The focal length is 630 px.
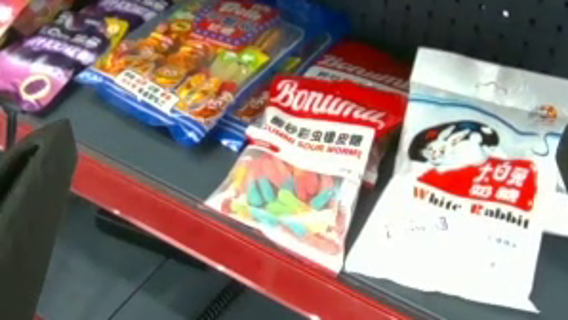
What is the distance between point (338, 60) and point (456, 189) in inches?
8.97

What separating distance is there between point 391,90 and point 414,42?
0.282 feet

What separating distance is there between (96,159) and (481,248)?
345 millimetres

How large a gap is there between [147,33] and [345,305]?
1.178 ft

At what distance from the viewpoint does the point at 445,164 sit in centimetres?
51.0

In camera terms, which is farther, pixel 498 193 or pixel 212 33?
pixel 212 33

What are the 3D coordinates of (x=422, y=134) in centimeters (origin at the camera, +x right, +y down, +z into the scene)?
(11.5, -2.1, 52.9)

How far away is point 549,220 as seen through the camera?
49.4 centimetres

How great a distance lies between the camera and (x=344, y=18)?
69.5 cm

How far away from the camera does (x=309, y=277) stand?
491 millimetres

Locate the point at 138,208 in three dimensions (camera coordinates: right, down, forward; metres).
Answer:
(-0.132, 0.045, 0.567)

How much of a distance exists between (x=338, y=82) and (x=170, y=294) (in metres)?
0.485

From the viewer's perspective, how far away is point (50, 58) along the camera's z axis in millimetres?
660

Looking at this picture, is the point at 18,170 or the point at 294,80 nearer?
the point at 18,170

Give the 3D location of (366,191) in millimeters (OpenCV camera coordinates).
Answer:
(69, 27, 530)

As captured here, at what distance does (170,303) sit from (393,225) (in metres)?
0.516

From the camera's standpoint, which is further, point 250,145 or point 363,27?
point 363,27

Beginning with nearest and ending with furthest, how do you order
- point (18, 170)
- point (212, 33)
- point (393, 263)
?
point (18, 170), point (393, 263), point (212, 33)

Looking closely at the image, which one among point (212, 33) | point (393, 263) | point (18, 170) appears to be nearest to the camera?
point (18, 170)

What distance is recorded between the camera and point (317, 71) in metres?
0.648

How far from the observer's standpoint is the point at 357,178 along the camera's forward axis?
1.676ft

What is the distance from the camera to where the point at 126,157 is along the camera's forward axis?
576 millimetres

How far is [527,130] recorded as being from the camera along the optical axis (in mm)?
528
